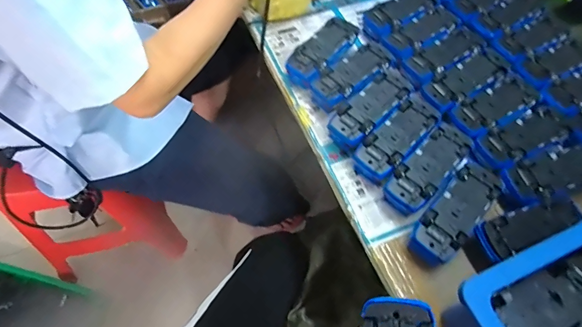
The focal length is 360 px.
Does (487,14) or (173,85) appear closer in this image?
(173,85)

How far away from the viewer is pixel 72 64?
0.388m

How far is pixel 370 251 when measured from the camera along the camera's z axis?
1.402 feet

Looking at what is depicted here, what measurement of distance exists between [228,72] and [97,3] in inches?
24.15

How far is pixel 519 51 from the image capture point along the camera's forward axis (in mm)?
545

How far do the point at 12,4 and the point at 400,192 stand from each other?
0.438 m

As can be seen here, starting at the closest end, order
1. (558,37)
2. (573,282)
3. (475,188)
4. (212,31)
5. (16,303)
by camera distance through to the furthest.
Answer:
(573,282) < (475,188) < (212,31) < (558,37) < (16,303)

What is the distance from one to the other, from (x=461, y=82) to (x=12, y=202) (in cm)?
84.8

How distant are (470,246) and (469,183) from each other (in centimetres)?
7.5

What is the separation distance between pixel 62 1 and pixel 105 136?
1.016 ft

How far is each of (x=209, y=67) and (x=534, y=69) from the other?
0.712 meters

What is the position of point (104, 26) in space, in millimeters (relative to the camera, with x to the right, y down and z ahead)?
(-199, -146, 388)

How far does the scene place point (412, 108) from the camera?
478 millimetres

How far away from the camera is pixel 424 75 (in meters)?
0.516

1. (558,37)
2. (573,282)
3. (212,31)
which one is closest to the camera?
(573,282)

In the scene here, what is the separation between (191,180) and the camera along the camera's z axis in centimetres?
69.6

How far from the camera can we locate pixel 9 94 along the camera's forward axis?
1.594 feet

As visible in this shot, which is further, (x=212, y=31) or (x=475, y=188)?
(x=212, y=31)

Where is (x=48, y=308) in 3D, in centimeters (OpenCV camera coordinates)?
(-69.3, 41.5, 102.2)

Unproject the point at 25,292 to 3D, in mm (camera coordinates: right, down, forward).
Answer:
(-759, 369, 1023)

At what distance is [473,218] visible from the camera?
1.326 feet

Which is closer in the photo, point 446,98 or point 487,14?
point 446,98

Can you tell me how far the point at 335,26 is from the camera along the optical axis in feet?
1.844
